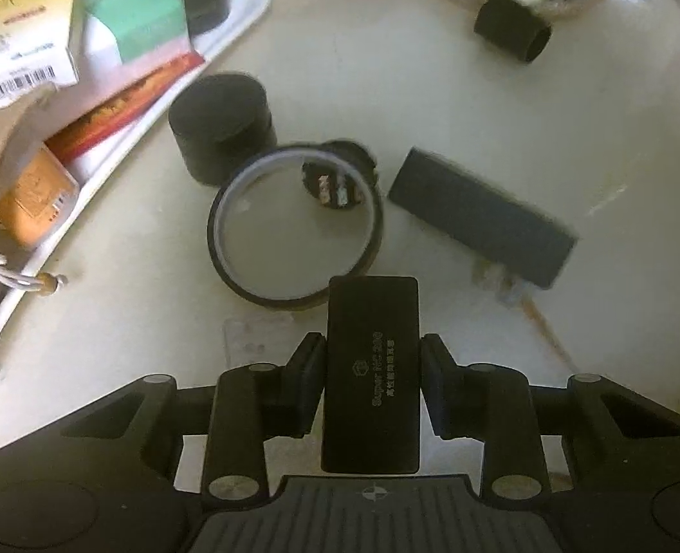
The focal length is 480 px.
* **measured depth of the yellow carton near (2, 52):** 7.9 inches
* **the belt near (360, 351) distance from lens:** not in view
